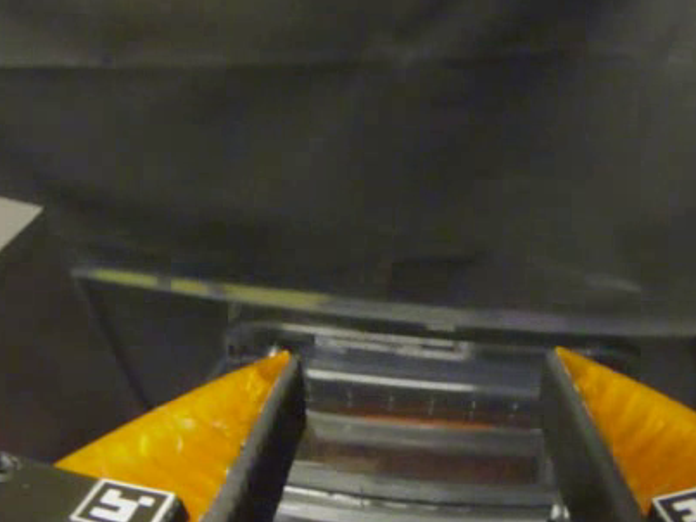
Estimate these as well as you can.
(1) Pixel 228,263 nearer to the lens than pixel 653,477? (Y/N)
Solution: N
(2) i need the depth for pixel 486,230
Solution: about 683 mm
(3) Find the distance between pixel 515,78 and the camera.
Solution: about 522 mm
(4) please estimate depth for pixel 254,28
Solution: about 506 mm
